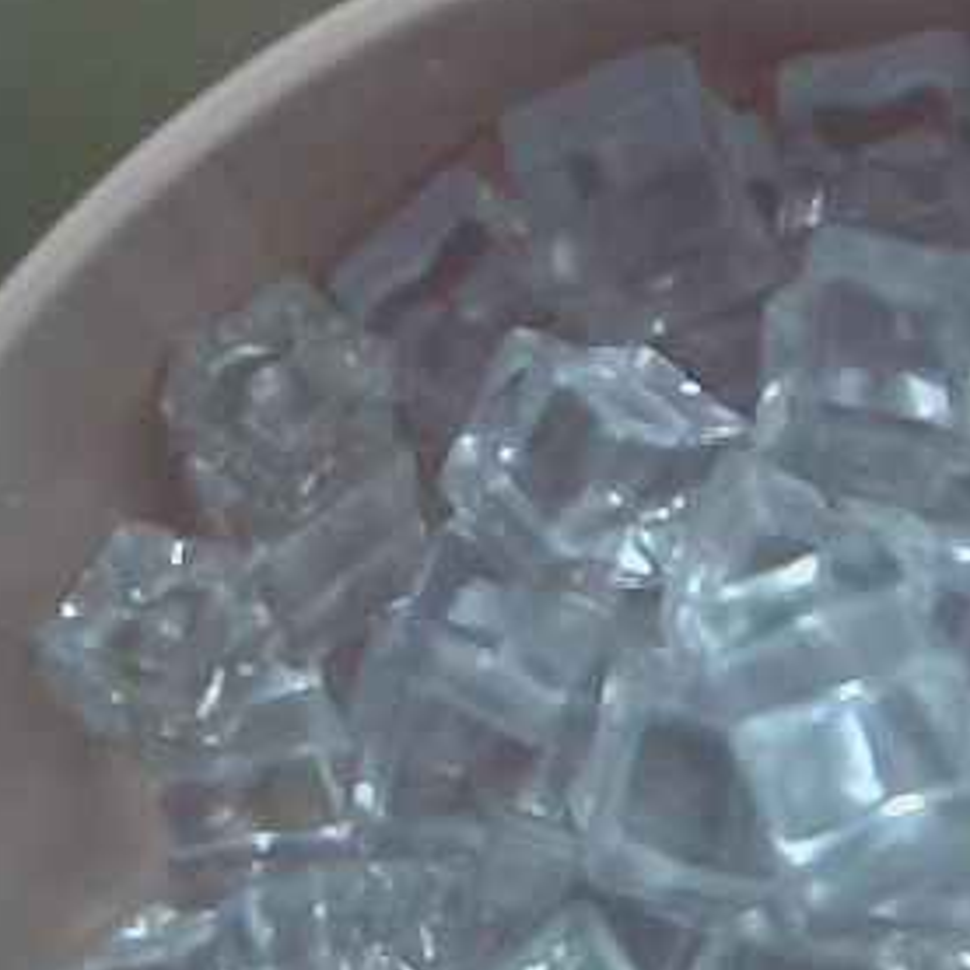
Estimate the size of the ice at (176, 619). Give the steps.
Physical span ≈ 2.4 cm
Edges: (92, 729), (227, 555)
Span in the image = √((227 − 92)² + (729 − 555)²) = 220 px
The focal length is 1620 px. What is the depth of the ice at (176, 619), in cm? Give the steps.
Distance = focal length × physical span ÷ span in the image = 1620 × 2.4 ÷ 220 = 17.7 cm
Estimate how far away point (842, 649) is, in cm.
16.7
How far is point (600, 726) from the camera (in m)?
0.171
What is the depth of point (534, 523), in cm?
17.5
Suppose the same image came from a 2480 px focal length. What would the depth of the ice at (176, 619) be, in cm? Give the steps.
Distance = focal length × physical span ÷ span in the image = 2480 × 2.4 ÷ 220 = 27.1 cm
